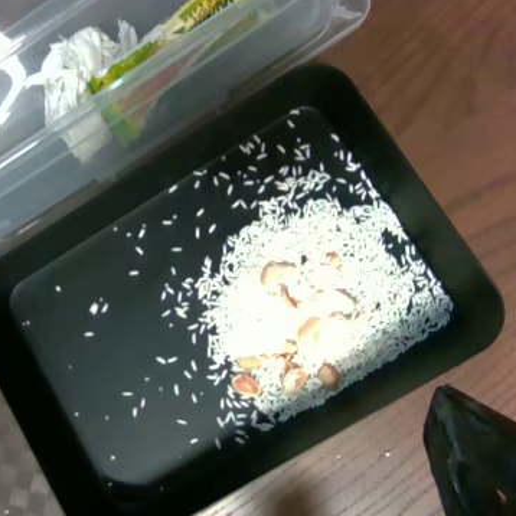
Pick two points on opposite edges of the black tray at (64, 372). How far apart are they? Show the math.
Physical size ≈ 28.2 cm
Edge pixels: (25, 432), (424, 187)
Size in pixels = √((424 − 25)² + (432 − 187)²) = 468 px
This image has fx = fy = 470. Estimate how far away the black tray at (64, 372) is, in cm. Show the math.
Distance from the camera = focal length × physical size / size in pixels = 470 × 28.2 / 468 = 28.3 cm
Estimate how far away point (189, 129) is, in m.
0.312
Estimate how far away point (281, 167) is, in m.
0.305
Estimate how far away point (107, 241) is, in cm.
31.7
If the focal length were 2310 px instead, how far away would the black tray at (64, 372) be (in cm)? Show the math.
Distance from the camera = focal length × physical size / size in pixels = 2310 × 28.2 / 468 = 139.2 cm
